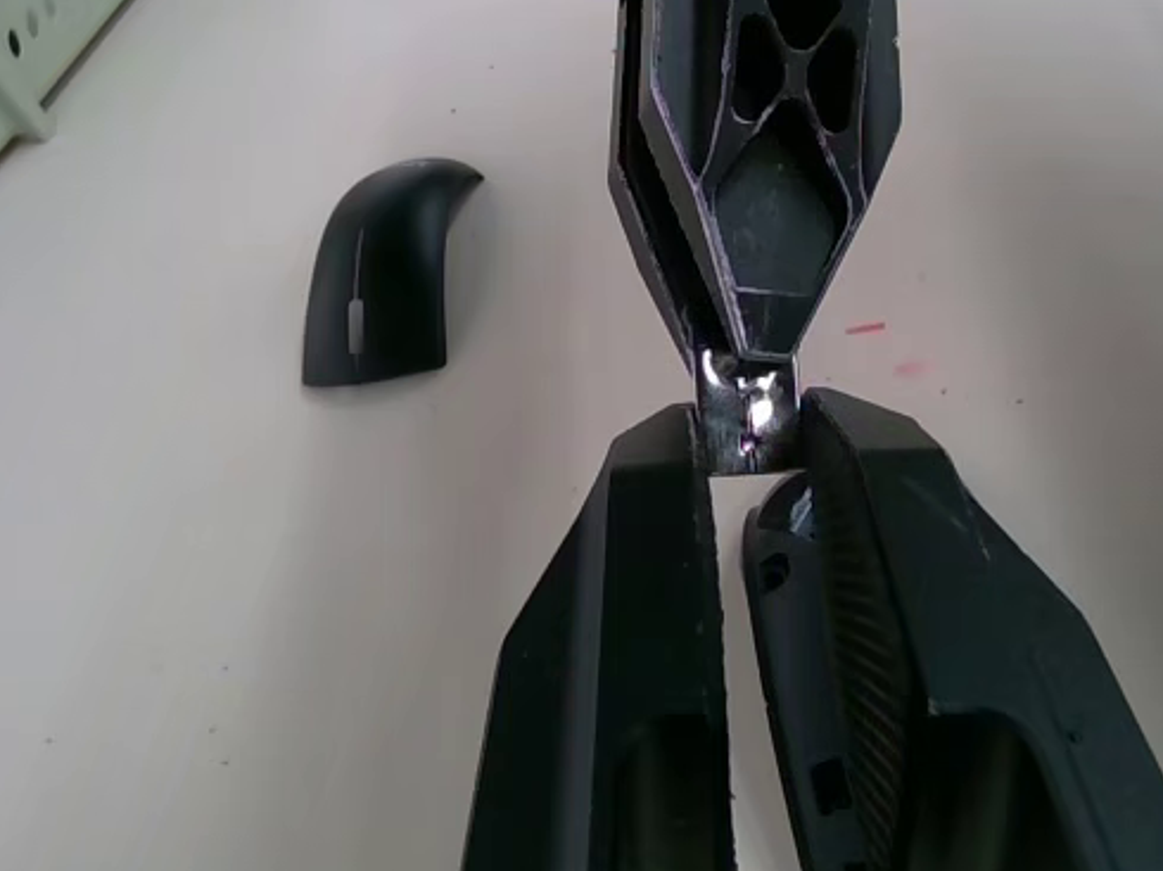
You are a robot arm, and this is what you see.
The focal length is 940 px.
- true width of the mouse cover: 49 millimetres
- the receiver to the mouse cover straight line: 261 millimetres
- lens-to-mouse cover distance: 332 millimetres
